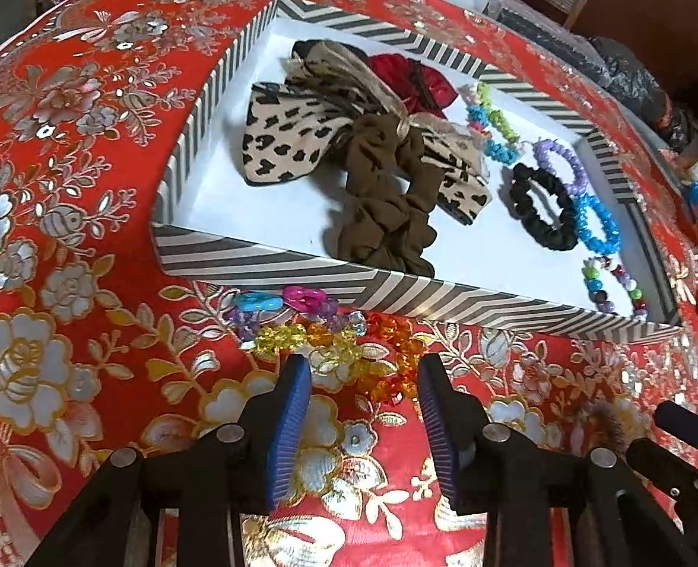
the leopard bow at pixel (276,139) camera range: 160 millimeters
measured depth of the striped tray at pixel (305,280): 129 millimeters
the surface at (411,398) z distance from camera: 146 millimeters
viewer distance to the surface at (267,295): 135 millimeters
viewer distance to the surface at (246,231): 156 millimeters
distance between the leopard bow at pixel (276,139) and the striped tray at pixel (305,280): 76 millimeters
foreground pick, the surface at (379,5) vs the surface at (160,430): the surface at (160,430)
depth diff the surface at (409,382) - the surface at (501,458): 84 millimeters
